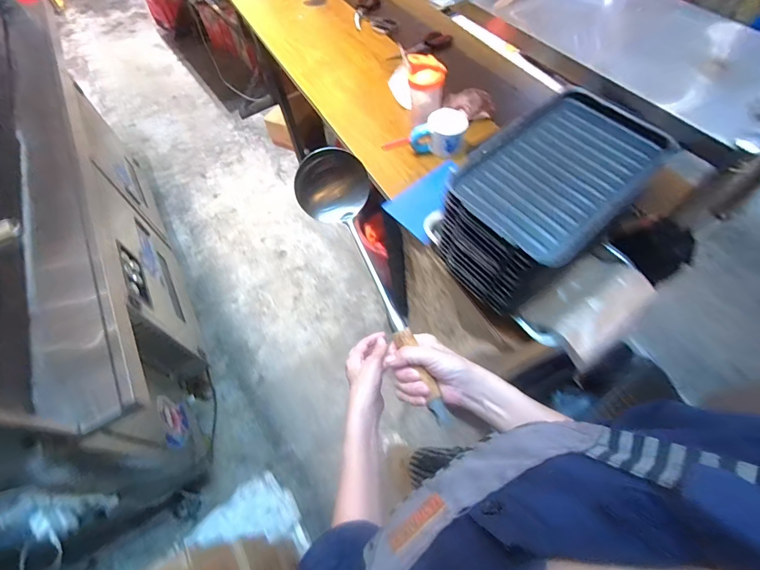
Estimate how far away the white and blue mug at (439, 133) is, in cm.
92.2
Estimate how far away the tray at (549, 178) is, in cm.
56.6
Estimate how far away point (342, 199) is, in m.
0.43
